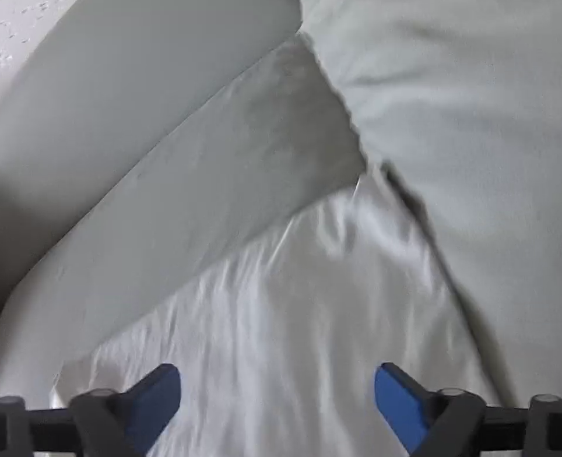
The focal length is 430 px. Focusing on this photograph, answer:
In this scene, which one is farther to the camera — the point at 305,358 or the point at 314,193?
the point at 314,193

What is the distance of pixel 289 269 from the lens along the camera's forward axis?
0.999 feet

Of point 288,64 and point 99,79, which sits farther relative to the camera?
point 99,79

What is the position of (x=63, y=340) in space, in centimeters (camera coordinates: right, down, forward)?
(-28.1, 13.9, 49.5)

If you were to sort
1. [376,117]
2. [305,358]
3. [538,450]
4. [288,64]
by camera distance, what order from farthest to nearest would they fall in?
[288,64]
[376,117]
[305,358]
[538,450]

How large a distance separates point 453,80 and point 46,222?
0.703m

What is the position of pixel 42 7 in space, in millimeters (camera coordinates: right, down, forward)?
(-405, -392, 596)

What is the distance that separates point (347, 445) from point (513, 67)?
22.4 centimetres

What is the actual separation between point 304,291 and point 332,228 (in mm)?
52

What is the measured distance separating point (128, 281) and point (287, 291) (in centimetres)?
24.0

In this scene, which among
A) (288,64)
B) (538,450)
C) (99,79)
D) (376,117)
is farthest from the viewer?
(99,79)

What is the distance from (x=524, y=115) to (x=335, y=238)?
0.500 ft

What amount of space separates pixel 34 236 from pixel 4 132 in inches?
8.08

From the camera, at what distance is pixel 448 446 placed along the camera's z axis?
6.7cm

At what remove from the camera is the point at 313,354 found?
0.250 meters

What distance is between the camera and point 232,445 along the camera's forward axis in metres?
0.247

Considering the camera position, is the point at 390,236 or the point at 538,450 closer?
the point at 538,450

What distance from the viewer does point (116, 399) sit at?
0.291 feet

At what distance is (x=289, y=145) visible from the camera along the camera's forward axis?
0.403m

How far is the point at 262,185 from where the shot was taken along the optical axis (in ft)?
1.296

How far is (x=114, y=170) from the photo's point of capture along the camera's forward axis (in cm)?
64.5

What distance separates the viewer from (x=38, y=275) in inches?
26.40

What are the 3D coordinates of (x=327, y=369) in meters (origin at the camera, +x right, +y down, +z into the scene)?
(0.027, 0.080, 0.238)
